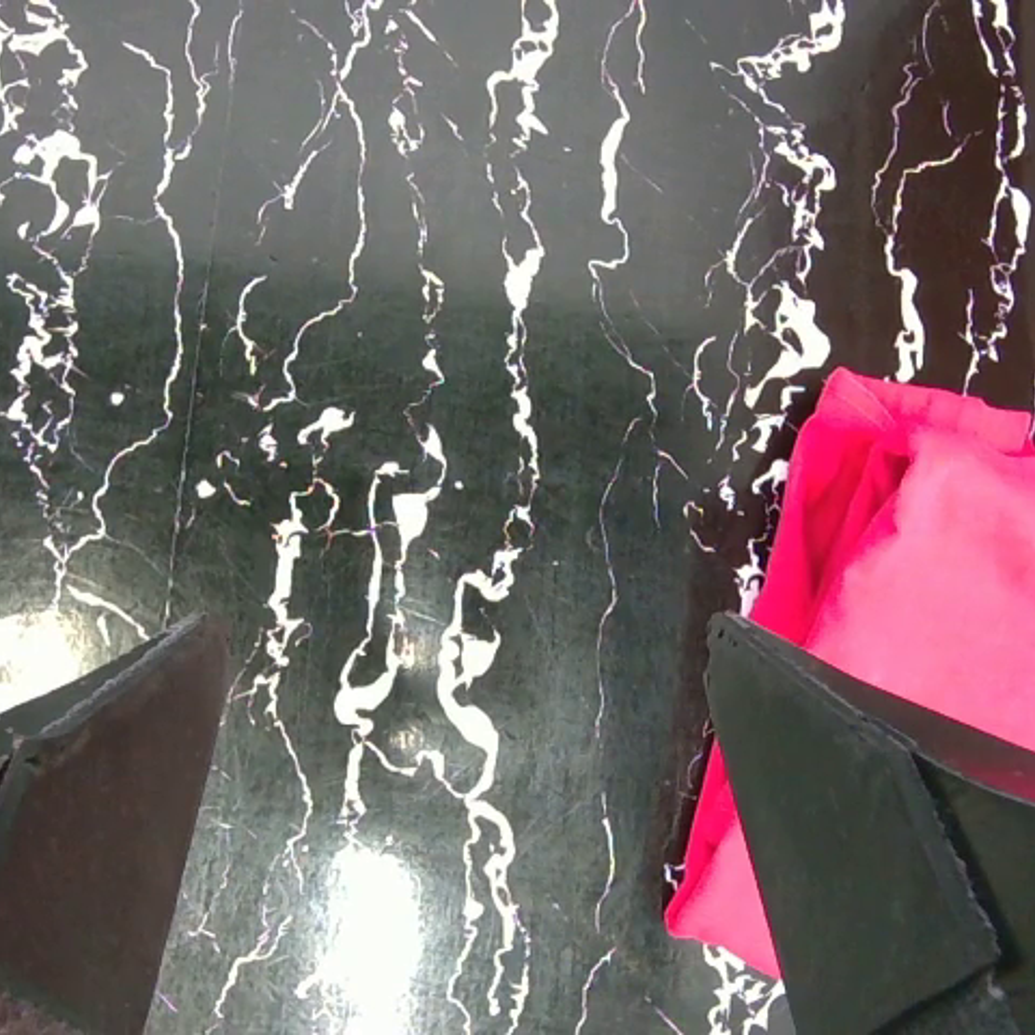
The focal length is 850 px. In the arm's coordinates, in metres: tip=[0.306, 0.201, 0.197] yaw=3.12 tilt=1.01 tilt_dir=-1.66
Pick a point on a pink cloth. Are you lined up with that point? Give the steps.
Pink cloth: at (958, 566)
Spot straight below the gripper: (414, 638)
Offset right in the image: about 0.182 m
Offset up in the image: about 0.022 m
Image right, in the arm's axes = (cos(yaw), sin(yaw)) = (cos(3.12), sin(3.12)) = (-1.000, 0.022)
Image up, in the arm's axes = (-sin(yaw), cos(yaw)) = (-0.022, -1.000)
Move = offset right * image right + offset up * image up = 0.182 * (-1.000, 0.022) + 0.022 * (-0.022, -1.000) = (-0.182, -0.018) m
Goal = tip + move = (0.306, 0.201) + (-0.182, -0.018) = (0.124, 0.183) m
Length of the move = sqrt((-0.182)^2 + (-0.018)^2) = 0.183 m
Lined up (within 0.02 m)? 0.183 >= 0.02, so no
